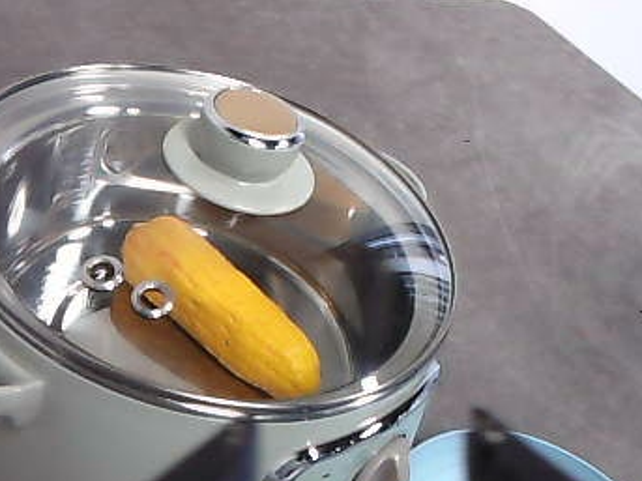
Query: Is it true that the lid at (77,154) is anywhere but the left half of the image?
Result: No.
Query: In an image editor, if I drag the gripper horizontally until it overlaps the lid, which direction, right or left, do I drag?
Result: Left.
